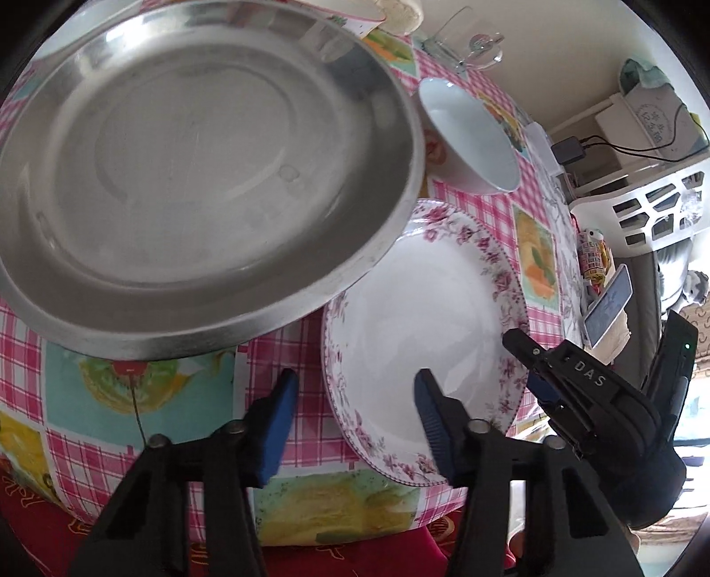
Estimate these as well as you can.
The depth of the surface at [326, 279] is 85 mm.
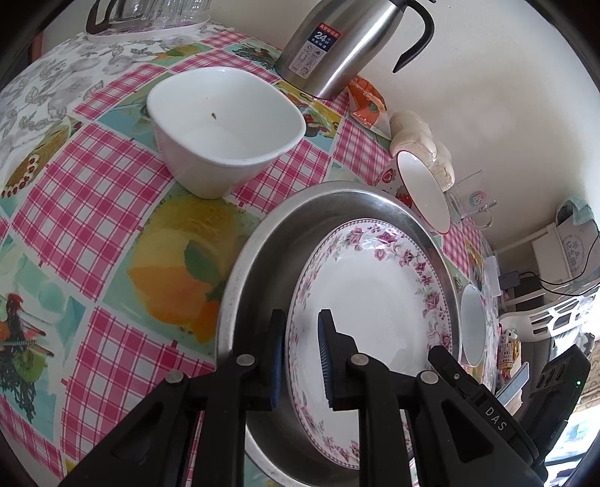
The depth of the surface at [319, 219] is 140 mm.
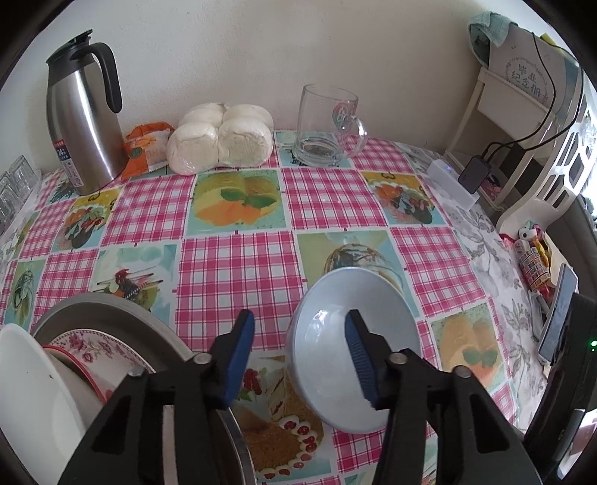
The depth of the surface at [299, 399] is 159 mm.
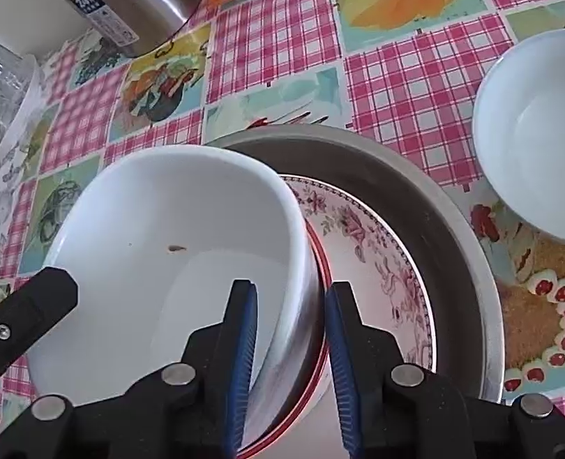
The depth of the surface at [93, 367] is 153 mm.
